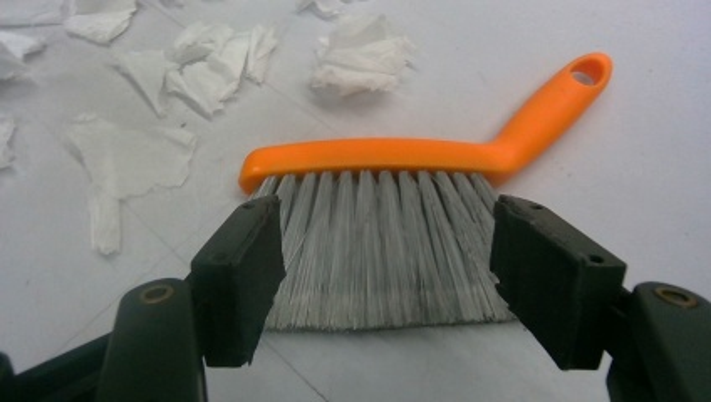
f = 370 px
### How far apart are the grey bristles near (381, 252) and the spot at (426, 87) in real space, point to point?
Around 11.0cm

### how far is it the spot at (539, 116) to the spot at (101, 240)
Around 20.5cm

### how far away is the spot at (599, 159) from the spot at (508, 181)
Around 5.3cm

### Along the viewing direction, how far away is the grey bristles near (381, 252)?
Around 13.3cm

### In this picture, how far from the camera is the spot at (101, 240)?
Around 15.1cm

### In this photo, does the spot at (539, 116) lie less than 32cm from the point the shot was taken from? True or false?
True

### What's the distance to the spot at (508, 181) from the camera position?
Around 17.4cm

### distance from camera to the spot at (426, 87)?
Around 20.1cm

